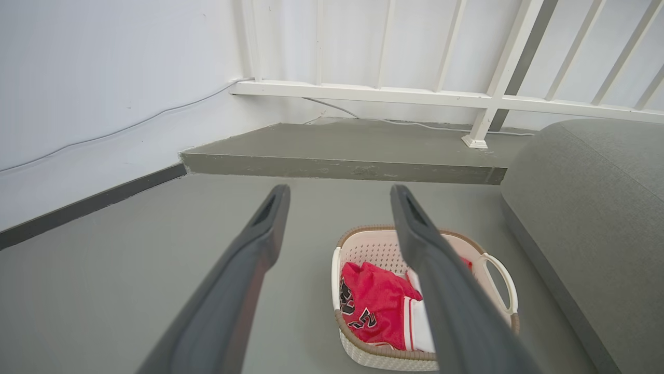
farther from camera: the basket at 378,249 or the surface at 195,214? Tell me briefly. The surface at 195,214, it's more distant.
camera to the surface at 179,120 distance pls
(in mm) Tell me briefly. That's 722 millimetres.
Taking 400 millimetres as the threshold, is the surface at 378,34 beyond it from the camera? (yes/no) Yes
How far is the surface at 154,194 from where the picture was taken in mm? Tell me briefly. Depth: 734 millimetres.
Can you see whether the surface at 395,137 or the surface at 207,45 is farther from the camera? Tell me briefly. My answer is the surface at 395,137.
Along the viewing direction, how far away is the surface at 185,245 in mm? Tell me briefly. 598 millimetres.
Estimate the real-world distance between the surface at 154,194 and the basket at 378,249. (in mm) Tell me briefly. Just about 663 millimetres.
